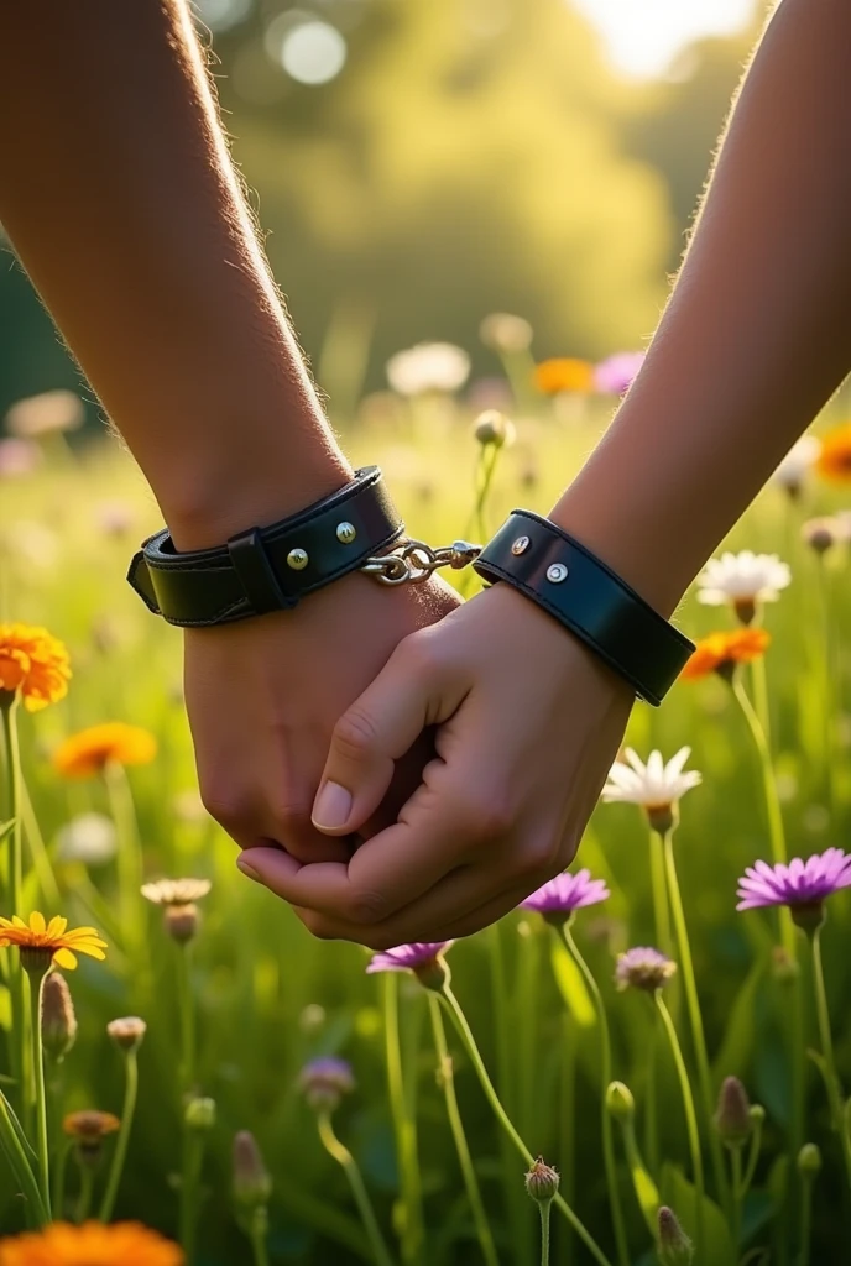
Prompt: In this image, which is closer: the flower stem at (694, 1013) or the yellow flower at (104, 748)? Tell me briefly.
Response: The flower stem, by the look of it.

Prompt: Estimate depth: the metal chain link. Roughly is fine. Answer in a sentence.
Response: Its depth is about 61 cm.

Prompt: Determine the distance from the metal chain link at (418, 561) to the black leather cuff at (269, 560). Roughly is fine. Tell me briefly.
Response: About 6 cm.

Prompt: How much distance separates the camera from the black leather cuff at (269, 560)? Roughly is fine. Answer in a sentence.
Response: That's 57 cm.

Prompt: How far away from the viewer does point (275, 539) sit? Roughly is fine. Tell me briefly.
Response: 57 cm from the camera.

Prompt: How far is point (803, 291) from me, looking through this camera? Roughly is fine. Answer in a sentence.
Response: It's 54 cm away.

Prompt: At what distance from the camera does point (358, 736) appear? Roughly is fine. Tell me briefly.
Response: Estimated at 56 cm.

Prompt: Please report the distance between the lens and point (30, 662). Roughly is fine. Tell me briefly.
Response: About 61 cm from the camera.

